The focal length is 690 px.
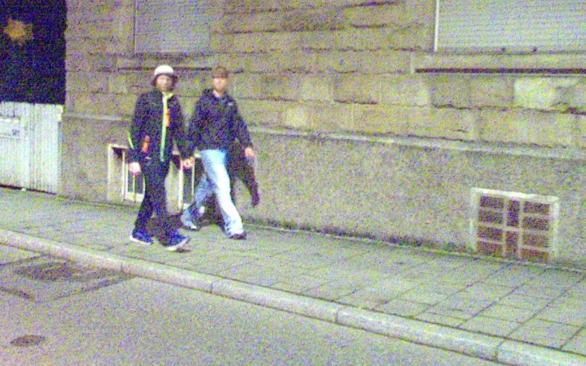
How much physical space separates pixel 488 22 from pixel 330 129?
193 centimetres

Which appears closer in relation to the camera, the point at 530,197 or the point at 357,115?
the point at 530,197

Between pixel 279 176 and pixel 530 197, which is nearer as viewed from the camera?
pixel 530 197

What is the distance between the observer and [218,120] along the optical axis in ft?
24.3

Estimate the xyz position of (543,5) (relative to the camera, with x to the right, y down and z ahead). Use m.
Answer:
(2.23, -1.55, 6.20)

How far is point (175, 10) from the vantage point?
9078 mm

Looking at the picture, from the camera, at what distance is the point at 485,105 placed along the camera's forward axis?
21.1 ft

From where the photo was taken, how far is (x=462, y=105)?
652 centimetres

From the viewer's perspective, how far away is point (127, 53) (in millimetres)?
9527

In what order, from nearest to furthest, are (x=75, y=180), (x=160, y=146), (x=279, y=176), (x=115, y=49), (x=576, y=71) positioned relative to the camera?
(x=576, y=71) → (x=160, y=146) → (x=279, y=176) → (x=115, y=49) → (x=75, y=180)

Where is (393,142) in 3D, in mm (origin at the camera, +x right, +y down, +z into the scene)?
(988, -389, 6928)

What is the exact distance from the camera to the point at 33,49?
2595 centimetres

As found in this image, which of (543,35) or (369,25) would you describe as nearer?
(543,35)

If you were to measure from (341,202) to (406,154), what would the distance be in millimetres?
919

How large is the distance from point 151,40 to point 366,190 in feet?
13.3

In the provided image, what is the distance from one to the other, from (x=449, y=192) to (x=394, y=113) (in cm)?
93

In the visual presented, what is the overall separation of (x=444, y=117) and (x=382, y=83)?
0.76 m

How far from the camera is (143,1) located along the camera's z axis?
31.1ft

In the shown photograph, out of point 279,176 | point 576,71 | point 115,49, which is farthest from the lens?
point 115,49

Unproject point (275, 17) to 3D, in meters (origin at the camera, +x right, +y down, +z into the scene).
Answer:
(-0.20, -1.83, 7.77)

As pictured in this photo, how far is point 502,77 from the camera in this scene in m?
6.25

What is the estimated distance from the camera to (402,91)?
271 inches

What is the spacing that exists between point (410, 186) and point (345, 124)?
973mm
